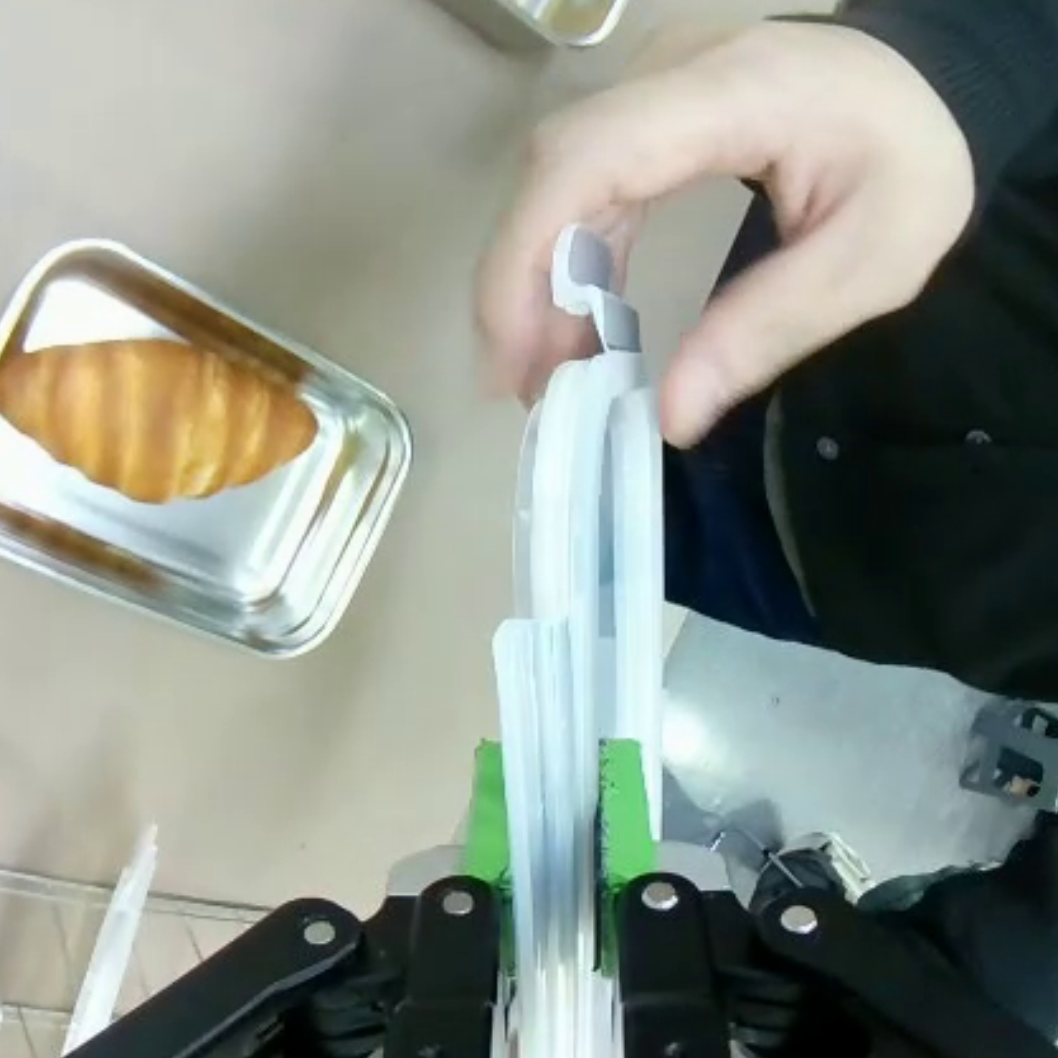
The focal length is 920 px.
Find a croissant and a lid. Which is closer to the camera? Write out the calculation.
Croissant: pixel (161, 419), depth: about 35.6 cm
Lid: pixel (579, 658), depth: about 14.0 cm
Comparison: 14.0 < 35.6
Closer: lid
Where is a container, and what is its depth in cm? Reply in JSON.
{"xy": [252, 564], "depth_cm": 43.7}
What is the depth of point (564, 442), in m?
0.147
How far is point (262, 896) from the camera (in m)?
0.480
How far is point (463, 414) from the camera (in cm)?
48.6
